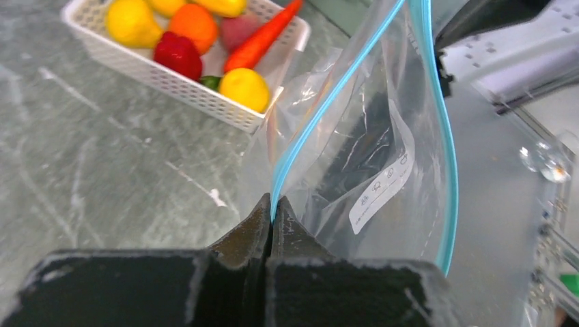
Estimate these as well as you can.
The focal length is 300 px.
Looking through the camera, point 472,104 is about 73.2 centimeters away.
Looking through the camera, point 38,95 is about 40.3 centimeters away.
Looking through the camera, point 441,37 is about 18.2 centimeters away.
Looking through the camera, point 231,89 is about 42.8 centimeters away.
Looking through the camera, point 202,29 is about 44.1 centimeters away.
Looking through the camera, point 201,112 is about 47.8 centimeters away.
